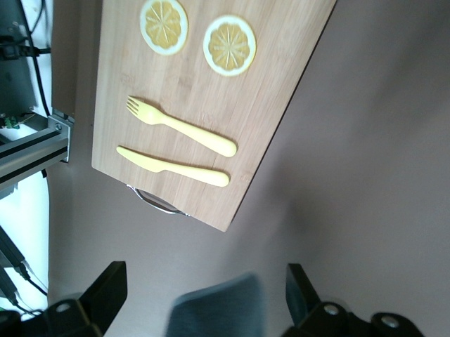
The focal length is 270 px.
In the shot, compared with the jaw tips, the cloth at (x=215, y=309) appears lower.
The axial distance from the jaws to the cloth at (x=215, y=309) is 0.087 metres.
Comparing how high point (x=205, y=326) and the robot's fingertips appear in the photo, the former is lower.
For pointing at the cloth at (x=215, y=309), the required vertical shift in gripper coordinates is down.
